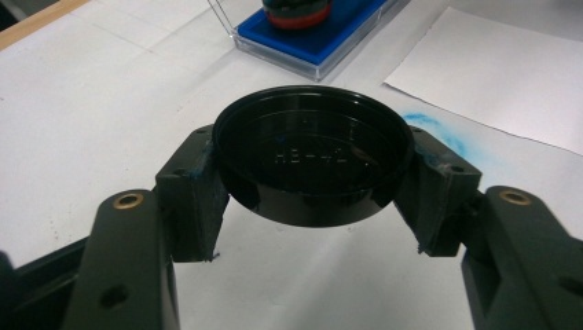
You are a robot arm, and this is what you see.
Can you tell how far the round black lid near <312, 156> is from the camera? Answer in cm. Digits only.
10.6
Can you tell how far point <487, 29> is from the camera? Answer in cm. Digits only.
23.3
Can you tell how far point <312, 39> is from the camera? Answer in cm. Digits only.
22.6
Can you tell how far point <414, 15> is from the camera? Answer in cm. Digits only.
25.5
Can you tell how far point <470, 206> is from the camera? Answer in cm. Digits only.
7.9
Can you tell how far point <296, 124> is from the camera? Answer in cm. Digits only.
11.8
